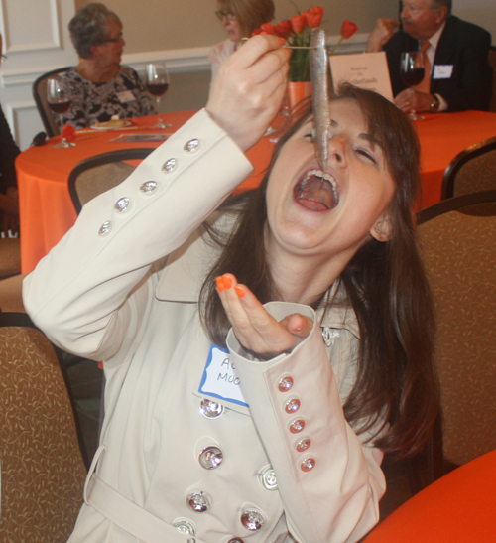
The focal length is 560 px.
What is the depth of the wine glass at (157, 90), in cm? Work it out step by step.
Edges: (155, 62), (160, 128)
Real span ~ 36.2 cm
Apparent span = sqrt((160 - 155)**2 + (128 - 62)**2) = 66 px
Distance = focal length * real span / apparent span = 560 * 36.2 / 66 = 307.2 cm
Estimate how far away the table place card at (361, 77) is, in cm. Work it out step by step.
Edges: (331, 76), (389, 76)
Real span ~ 26.8 cm
Apparent span = 389 - 331 = 58 px
Distance = focal length * real span / apparent span = 560 * 26.8 / 58 = 258.8 cm
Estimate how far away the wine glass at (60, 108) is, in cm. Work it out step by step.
Edges: (55, 77), (67, 147)
Real span ~ 35.8 cm
Apparent span = sqrt((67 - 55)**2 + (147 - 77)**2) = 71 px
Distance = focal length * real span / apparent span = 560 * 35.8 / 71 = 282.4 cm
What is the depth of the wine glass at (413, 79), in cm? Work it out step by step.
Edges: (412, 51), (412, 119)
Real span ~ 34.8 cm
Apparent span = 119 - 51 = 68 px
Distance = focal length * real span / apparent span = 560 * 34.8 / 68 = 286.6 cm
